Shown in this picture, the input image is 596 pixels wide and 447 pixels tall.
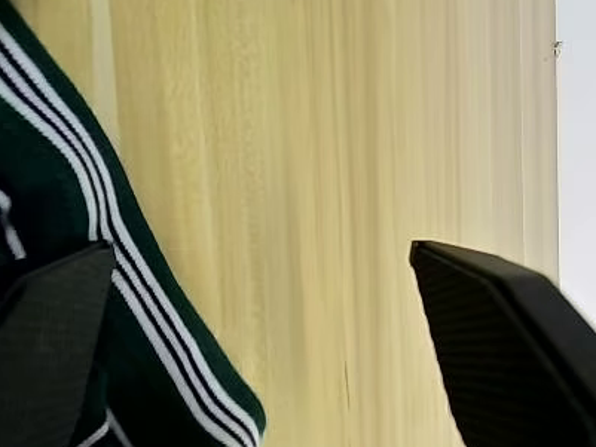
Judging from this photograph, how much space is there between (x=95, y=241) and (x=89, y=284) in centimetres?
1.3

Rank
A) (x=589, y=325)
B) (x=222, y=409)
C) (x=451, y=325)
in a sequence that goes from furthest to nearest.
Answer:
(x=222, y=409) → (x=451, y=325) → (x=589, y=325)

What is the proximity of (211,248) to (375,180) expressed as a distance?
0.356ft

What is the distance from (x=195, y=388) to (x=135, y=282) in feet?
0.119

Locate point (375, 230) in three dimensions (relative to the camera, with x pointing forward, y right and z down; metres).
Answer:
(0.221, 0.037, 0.003)

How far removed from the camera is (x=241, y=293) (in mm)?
147

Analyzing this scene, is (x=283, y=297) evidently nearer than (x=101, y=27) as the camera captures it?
No

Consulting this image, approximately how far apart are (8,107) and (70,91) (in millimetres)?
14

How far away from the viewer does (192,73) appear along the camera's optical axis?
0.126 metres

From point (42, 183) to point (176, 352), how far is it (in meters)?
0.056

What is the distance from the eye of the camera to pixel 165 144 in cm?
12.0

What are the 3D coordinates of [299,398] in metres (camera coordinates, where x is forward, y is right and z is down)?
(0.176, 0.000, 0.067)

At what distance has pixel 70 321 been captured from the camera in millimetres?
77

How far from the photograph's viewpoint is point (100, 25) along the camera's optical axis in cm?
10.3

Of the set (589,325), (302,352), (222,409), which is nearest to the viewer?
(589,325)

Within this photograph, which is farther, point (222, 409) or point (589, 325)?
point (222, 409)

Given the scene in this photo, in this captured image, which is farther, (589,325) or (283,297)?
(283,297)

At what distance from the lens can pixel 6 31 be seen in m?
0.082

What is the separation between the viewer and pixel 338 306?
0.197 metres

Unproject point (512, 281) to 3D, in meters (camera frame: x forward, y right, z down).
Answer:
(0.071, 0.032, 0.009)

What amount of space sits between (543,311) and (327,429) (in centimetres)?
14.9

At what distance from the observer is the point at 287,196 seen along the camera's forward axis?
0.542 ft

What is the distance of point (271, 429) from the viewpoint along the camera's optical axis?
0.161 meters
